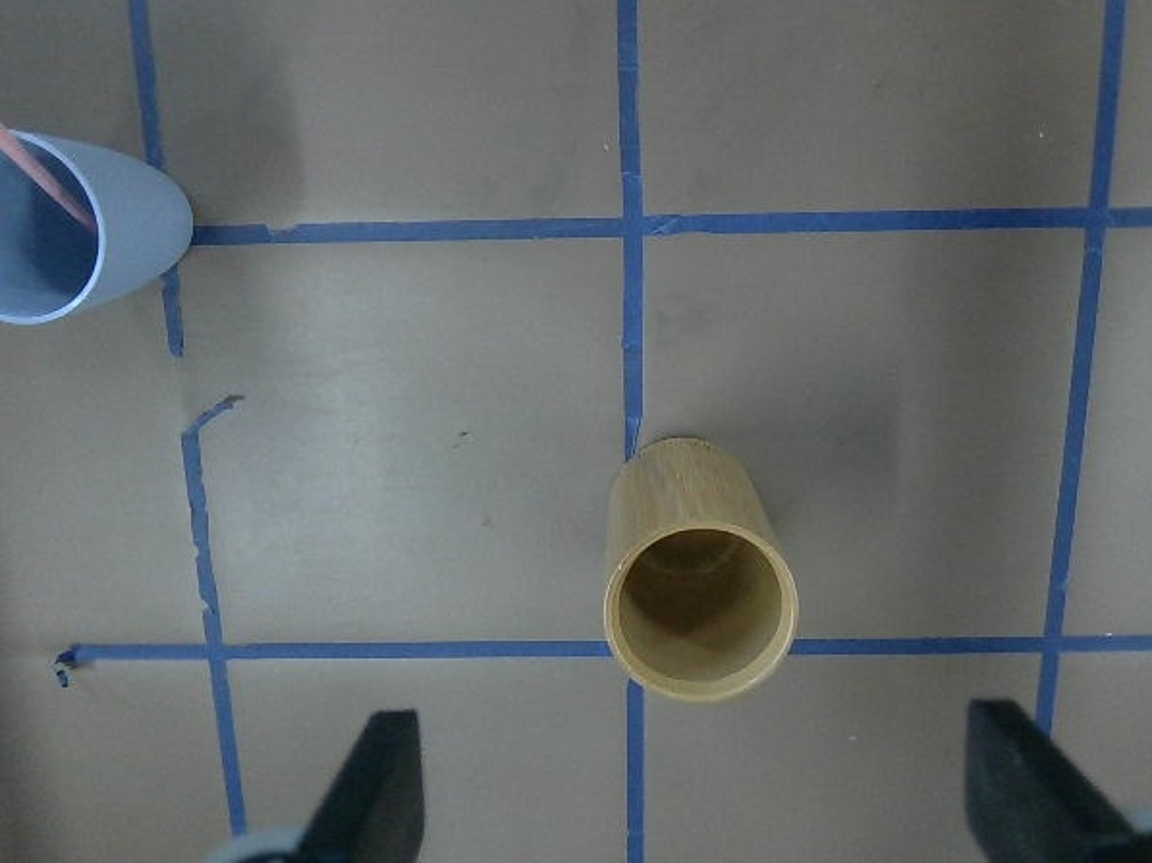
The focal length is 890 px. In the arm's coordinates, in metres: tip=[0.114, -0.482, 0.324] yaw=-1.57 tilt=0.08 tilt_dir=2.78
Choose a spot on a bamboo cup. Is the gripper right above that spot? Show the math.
Bamboo cup: at (701, 597)
Spot straight below the gripper: (662, 407)
Offset right in the image ≈ 0.019 m
Offset up in the image ≈ -0.092 m
Image right, in the arm's axes = (cos(yaw), sin(yaw)) = (cos(-1.57), sin(-1.57)) = (0.001, -1.000)
Image up, in the arm's axes = (-sin(yaw), cos(yaw)) = (1.000, 0.001)
Move = offset right · image right + offset up · image up = 0.019 · (0.001, -1.000) + (-0.092) · (1.000, 0.001) = (-0.092, -0.019) m
New position = tip + move = (0.114, -0.482) + (-0.092, -0.019) = (0.022, -0.501) m
Length of the move = √((-0.092)² + (-0.019)²) = 0.094 m
Lined up (within 0.02 m)? 0.094 ≥ 0.02, so no
